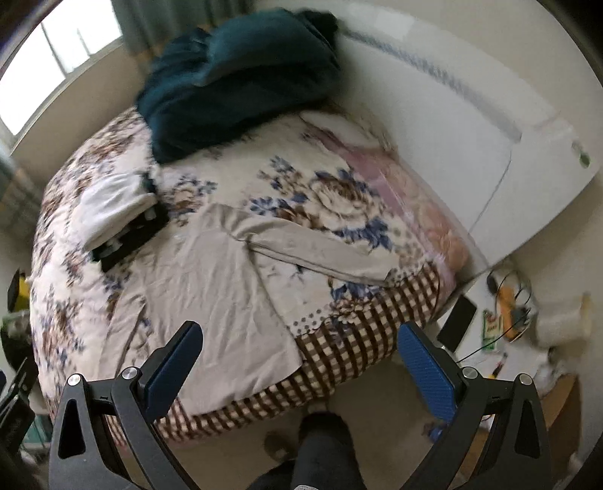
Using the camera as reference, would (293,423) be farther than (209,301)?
Yes

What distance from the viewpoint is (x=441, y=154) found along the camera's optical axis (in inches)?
24.12

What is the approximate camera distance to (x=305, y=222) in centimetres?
68.9

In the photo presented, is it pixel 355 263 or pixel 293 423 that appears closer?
pixel 355 263

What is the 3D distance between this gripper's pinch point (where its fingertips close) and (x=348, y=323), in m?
0.471

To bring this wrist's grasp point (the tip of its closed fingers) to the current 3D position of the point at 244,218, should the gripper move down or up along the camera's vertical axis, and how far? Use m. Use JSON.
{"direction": "up", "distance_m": 0.145}

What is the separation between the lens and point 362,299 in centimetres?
58.6

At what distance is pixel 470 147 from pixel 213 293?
875 mm

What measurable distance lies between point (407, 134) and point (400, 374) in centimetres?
111.0

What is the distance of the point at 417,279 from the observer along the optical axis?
59.8 centimetres

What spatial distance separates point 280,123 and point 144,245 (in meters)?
0.741

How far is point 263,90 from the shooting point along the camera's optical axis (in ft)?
2.355

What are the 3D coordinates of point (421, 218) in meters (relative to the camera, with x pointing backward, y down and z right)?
(-0.709, -0.125, 0.419)

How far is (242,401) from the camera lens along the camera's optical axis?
49.1 cm

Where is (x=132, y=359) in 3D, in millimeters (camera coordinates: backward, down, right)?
(-526, 326, -516)

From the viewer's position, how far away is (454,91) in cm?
43.5

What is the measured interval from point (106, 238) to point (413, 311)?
1010 millimetres

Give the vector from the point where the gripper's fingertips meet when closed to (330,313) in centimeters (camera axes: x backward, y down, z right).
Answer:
(-44.6, 11.5, 8.0)

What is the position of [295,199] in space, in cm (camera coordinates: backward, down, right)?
(-72.6, -17.4, -1.1)

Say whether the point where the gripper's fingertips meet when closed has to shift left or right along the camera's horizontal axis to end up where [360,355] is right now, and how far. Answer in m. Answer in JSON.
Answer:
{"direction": "right", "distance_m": 0.157}

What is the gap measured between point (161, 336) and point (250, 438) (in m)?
0.788

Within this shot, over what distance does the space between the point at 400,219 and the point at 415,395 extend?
3.063 feet

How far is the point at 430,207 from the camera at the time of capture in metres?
0.724

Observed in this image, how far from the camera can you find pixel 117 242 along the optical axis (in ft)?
2.117

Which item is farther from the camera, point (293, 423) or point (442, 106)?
point (293, 423)
